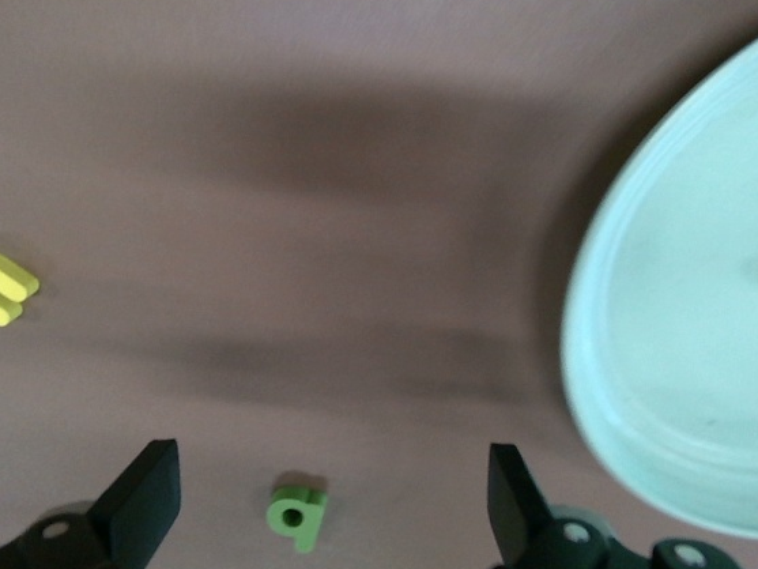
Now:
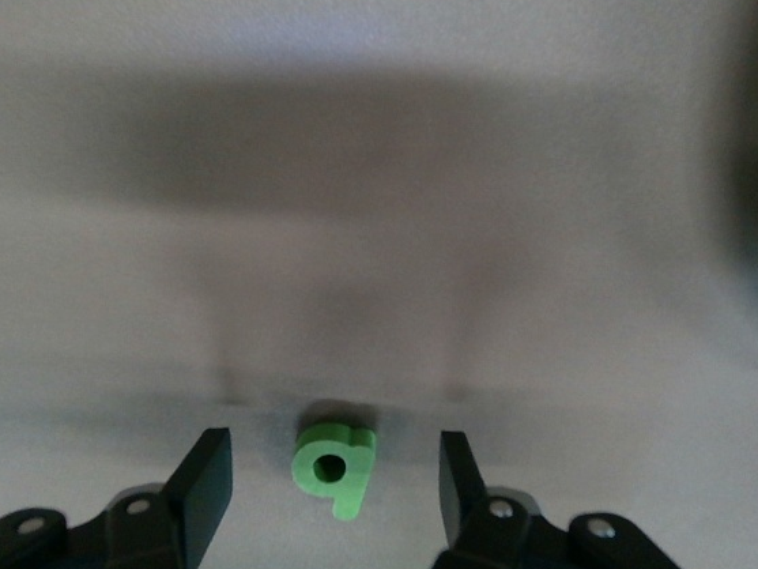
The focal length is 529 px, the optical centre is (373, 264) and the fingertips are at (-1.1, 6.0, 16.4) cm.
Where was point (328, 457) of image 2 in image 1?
[291, 510]
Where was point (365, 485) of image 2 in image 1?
[317, 530]
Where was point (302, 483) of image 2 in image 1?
[273, 526]
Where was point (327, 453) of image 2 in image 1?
[290, 508]
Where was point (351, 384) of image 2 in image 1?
[310, 463]
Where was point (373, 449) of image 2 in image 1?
[323, 507]
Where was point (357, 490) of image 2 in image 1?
[311, 533]
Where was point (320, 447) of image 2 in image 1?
[286, 503]
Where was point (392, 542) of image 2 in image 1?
[339, 567]
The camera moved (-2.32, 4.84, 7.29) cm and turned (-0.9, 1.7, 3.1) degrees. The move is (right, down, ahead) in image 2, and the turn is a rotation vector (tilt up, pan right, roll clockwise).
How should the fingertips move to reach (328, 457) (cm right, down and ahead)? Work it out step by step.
In image 1: (291, 510)
Lens distortion: too large to triangulate
Estimated depth ≈ 16.4 cm
Right of the camera = (x - centre x) · depth / focal length = (328 - 373) · 16.4 / 529 = -1.4 cm
Down from the camera = (y - centre y) · depth / focal length = (457 - 264) · 16.4 / 529 = 6.0 cm
Offset = (right, down, depth) - fingertips = (-1.4, 6.0, 16.4) - (-1.1, 6.0, 16.4) = (-0.3, 0.0, 0.0) cm
Between the fingers? yes
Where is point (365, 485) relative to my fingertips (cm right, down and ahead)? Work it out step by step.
In image 1: (317, 530)
Lens distortion: small
Without the rotation = (317, 530) rotated by (0.9, -1.7, -3.1) degrees = (316, 524)
Disparity in x = 316 - 365 = -49 px
Pixels from centre = 316 - 373 = -57 px
Depth = (focal length · move right - pixels from centre · move ahead) / disparity = (529 · (-2.32) - (-57) · 7.29) / (-49) = (-1227.28 - (-415.53)) / (-49) = -811.75 / (-49) = 16.6 cm
Right of the camera = (x - centre x) · depth / focal length = (365 - 373) · 16.6 / 529 = -0.3 cm
Down from the camera = (y - centre y) · depth / focal length = (485 - 264) · 16.6 / 529 = 6.9 cm
Offset = (right, down, depth) - fingertips = (-0.3, 6.9, 16.6) - (-1.1, 6.0, 16.4) = (0.8, 0.9, 0.2) cm
Between the fingers? maybe
